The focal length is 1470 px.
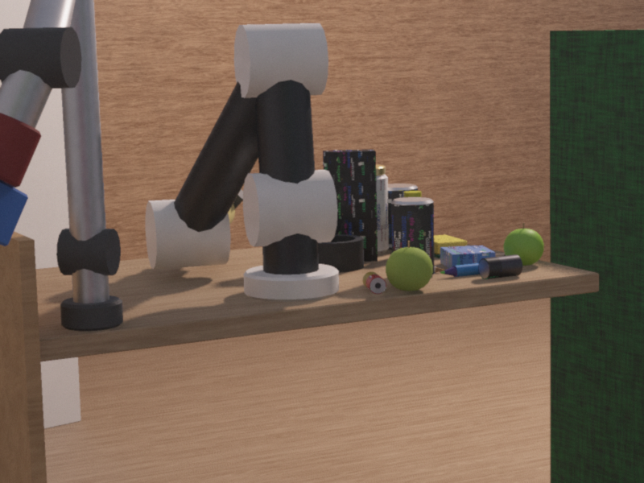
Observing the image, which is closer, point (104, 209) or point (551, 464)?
point (104, 209)

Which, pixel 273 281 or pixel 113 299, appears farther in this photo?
pixel 273 281

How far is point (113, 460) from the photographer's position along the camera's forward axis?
383.5 centimetres

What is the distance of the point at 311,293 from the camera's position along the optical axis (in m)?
2.126

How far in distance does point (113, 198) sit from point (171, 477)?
5.347 feet

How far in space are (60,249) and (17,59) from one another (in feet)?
1.668

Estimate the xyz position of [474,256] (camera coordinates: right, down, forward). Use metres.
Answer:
(0.244, 0.024, 2.356)

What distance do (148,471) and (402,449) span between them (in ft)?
2.191

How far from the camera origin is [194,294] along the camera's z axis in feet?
7.224

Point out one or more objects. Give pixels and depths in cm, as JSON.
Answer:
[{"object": "box", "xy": [355, 195], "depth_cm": 245.0}]

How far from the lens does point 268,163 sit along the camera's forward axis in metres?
2.140

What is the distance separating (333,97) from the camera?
18.653ft

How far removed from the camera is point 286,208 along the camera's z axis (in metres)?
2.116

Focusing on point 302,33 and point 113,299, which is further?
point 302,33

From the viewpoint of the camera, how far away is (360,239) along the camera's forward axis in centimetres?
239.1

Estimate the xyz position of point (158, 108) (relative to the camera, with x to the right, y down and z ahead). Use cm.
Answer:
(-57.6, -46.9, 517.1)

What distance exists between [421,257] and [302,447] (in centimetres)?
184.5

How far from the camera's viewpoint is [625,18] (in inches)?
266.63
